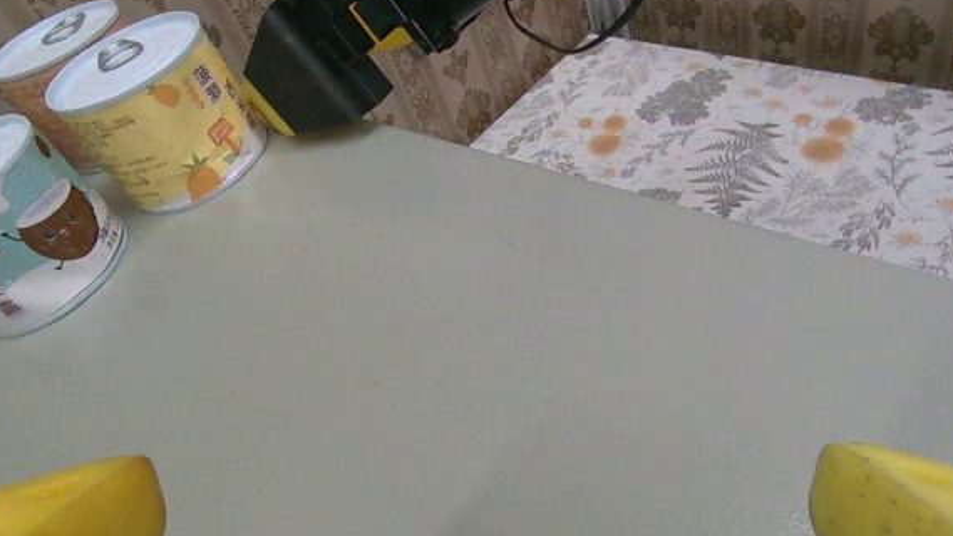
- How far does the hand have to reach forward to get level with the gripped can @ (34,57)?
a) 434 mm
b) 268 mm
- b)
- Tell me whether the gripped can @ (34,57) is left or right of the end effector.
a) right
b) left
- b)
